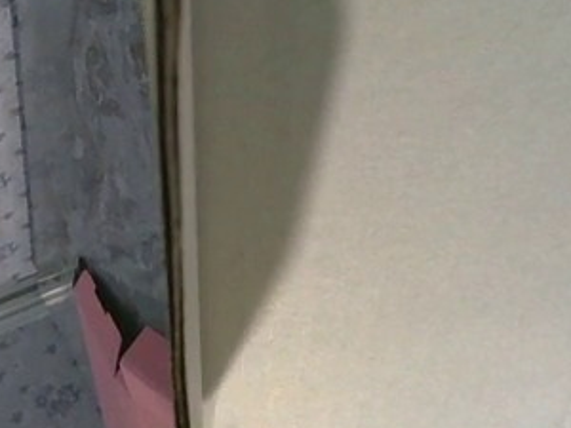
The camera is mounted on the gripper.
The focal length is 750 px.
Q: How far away does the surface at (21, 54) sit from the point where this was shot?
A: 54.1 cm from the camera.
Q: farther from camera: the surface at (12, 200) or the surface at (134, 227)?
A: The surface at (12, 200) sits farther back.
Q: What's the z-distance of the surface at (117, 419) from the camera?
A: Depth: 54.6 cm.
Q: What's the additional depth of the surface at (2, 200) compared with the surface at (109, 212)?
A: 21.2 cm, approximately.
Q: In three-dimensional space, how far apart are the surface at (21, 54) and the surface at (2, 200)?
A: I get 21.5 cm.
Q: From this vantage point, how far off is the surface at (18, 183)?
A: Estimated at 70.3 cm.
Q: How much is the distance from the surface at (134, 227) to the surface at (117, 419)?
A: The distance is about 16.9 cm.
